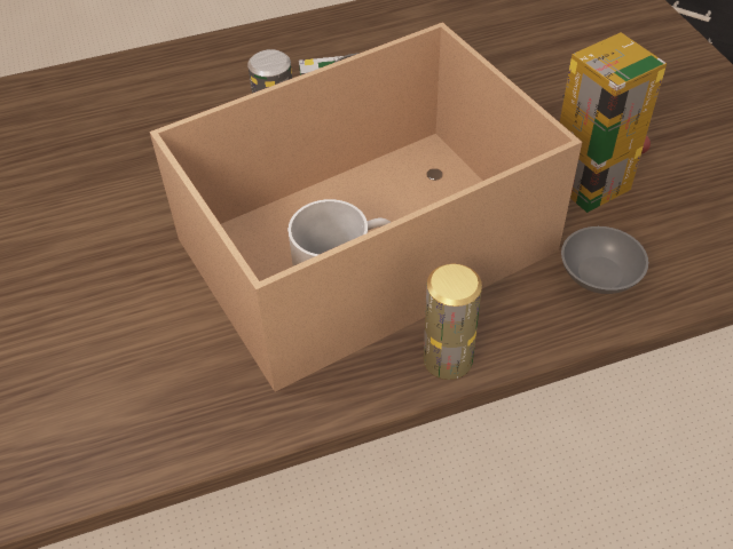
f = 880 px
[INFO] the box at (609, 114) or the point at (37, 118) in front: the box at (609, 114)
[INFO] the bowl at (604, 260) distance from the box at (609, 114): 171 millimeters
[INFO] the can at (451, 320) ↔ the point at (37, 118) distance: 716 millimeters
